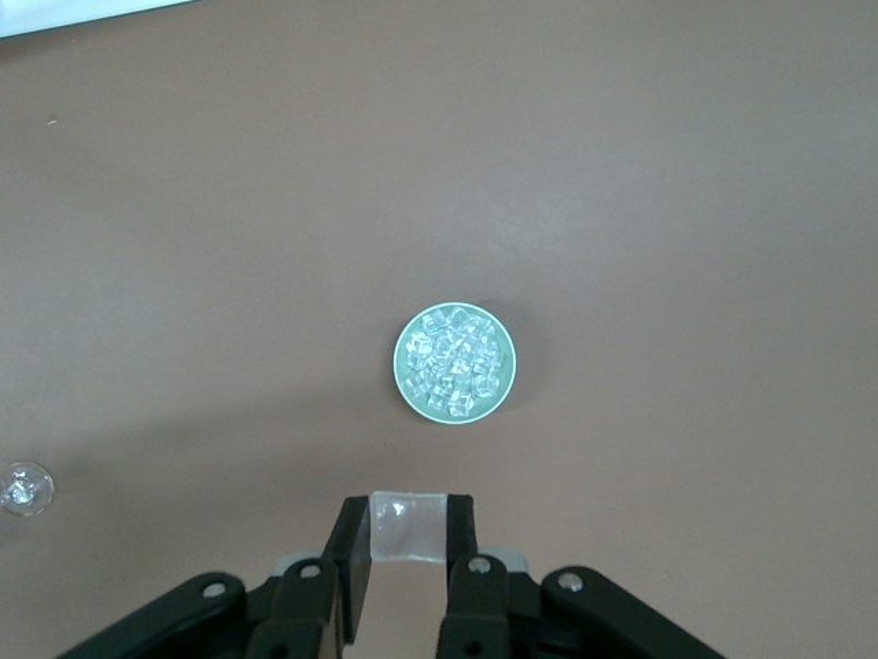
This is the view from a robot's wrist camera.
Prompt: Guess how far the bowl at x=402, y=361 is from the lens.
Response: Estimated at 59.6 centimetres.

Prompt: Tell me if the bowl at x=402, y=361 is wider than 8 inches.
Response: no

